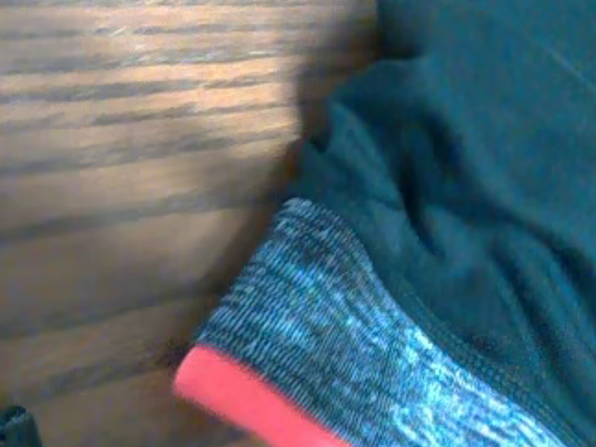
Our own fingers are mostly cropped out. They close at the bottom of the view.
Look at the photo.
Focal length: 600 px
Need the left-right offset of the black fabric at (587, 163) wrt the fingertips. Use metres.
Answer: Right 0.081 m
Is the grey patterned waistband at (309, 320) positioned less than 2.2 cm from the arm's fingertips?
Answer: Nope
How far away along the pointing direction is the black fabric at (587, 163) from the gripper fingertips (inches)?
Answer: 3.9 in
